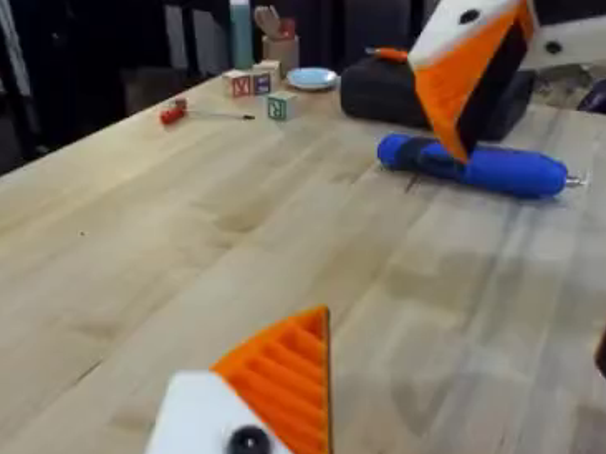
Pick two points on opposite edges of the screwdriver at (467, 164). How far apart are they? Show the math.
True size ≈ 23.2 cm
Opposite edges: (378, 150), (582, 184)
Size in the image = √((582 − 378)² + (184 − 150)²) = 207 px
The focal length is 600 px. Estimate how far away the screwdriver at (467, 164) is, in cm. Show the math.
Distance = focal length × true size ÷ size in the image = 600 × 23.2 ÷ 207 = 67.2 cm
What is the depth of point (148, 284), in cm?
51.0
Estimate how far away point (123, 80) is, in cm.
247.1
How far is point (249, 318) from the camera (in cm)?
47.3
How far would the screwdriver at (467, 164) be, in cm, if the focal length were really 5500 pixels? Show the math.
Distance = focal length × true size ÷ size in the image = 5500 × 23.2 ÷ 207 = 616.4 cm
